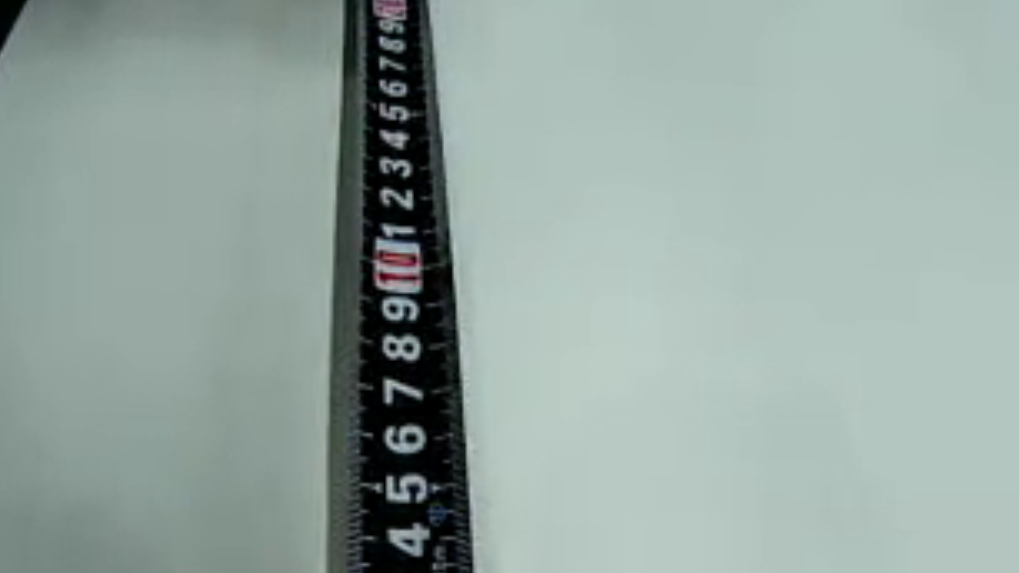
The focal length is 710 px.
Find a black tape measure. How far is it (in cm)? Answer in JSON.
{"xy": [407, 511], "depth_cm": 11.9}
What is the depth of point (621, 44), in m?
0.206
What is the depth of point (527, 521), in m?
0.143
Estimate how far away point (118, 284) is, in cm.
16.4
